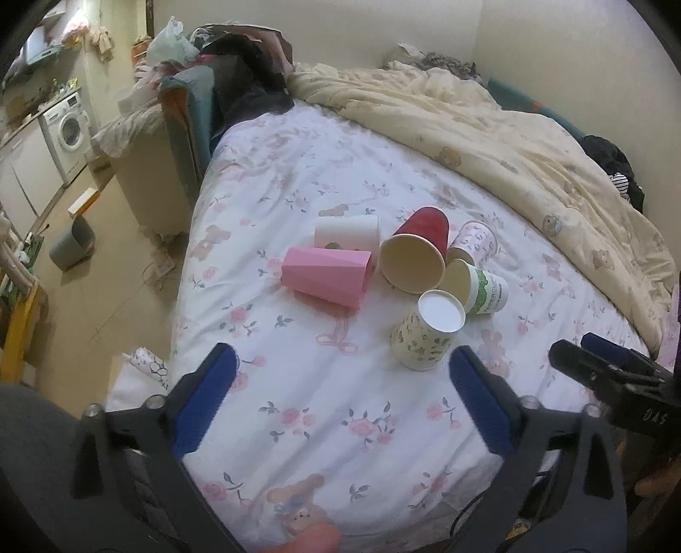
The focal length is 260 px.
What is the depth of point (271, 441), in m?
0.19
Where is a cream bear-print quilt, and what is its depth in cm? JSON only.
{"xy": [511, 141], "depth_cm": 65.0}
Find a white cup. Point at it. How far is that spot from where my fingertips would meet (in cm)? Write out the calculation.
Where the fingertips would meet: at (341, 341), depth ~ 13.1 cm
White cup: at (347, 232), depth ~ 32.1 cm
Forward = object depth - fingertip depth = 32.1 - 13.1 = 19.0 cm
Right of the fingertips ~ 0.7 cm
Down from the fingertips ~ -8.5 cm
Distance = sqrt(forward**2 + right**2 + down**2) = sqrt(19.0**2 + 0.7**2 + (-8.5)**2) = 20.8 cm
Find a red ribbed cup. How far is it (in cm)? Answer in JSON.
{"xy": [419, 251], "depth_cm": 29.9}
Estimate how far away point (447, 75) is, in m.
0.95
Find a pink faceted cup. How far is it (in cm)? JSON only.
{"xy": [326, 275], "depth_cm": 28.3}
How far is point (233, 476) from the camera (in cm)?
16.1
